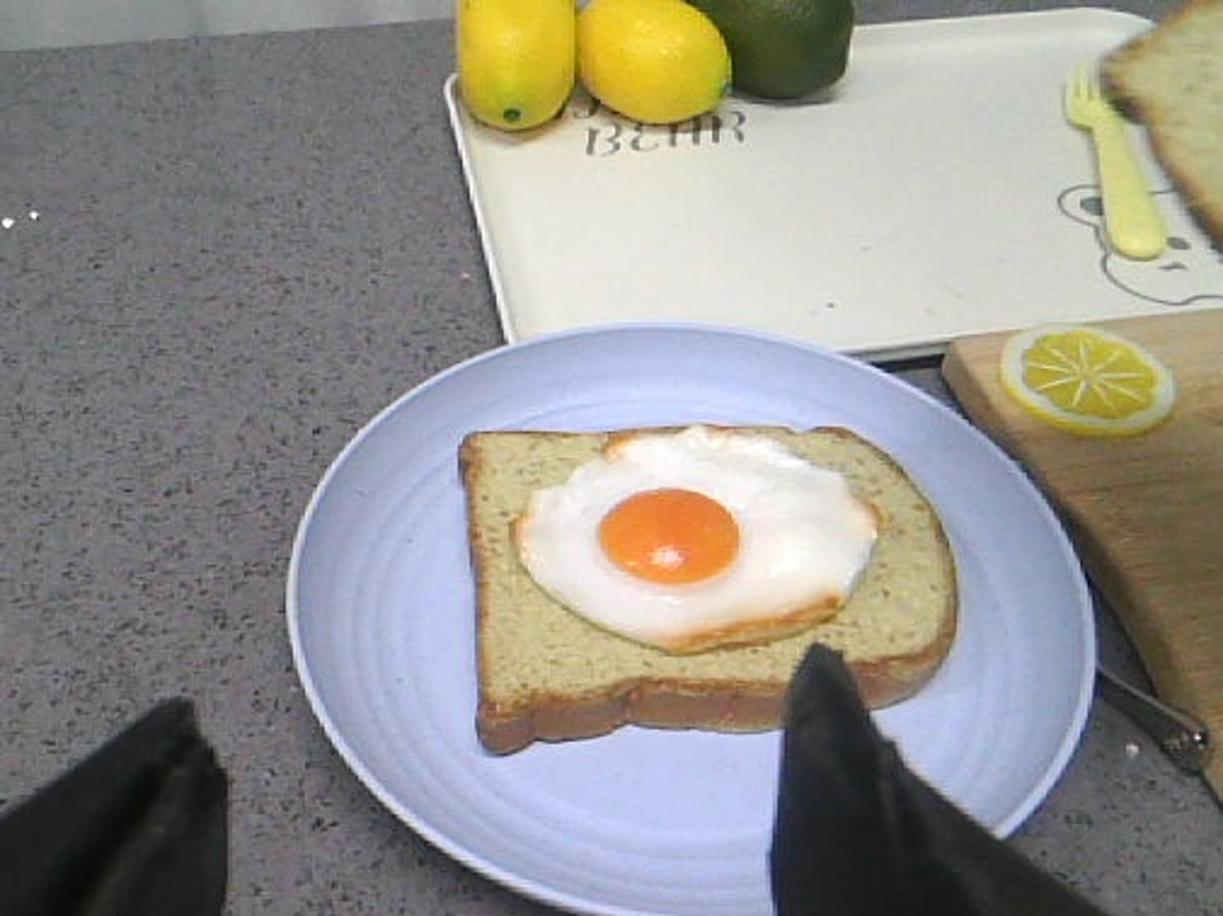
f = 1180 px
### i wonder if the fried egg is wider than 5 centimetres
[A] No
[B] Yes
B

